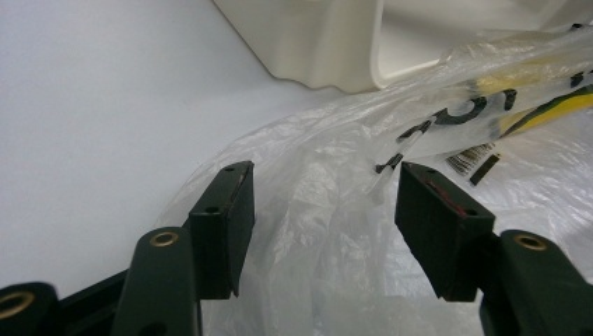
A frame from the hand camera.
The range from the camera to the point at (431, 154) is 14.2 cm.
From the lens, the point at (193, 108) is about 14.7 cm away.
The distance between the lens and the point at (24, 249) is 9.9 cm.
Relative to the camera, the point at (327, 150) sits at a depth of 12.8 cm.
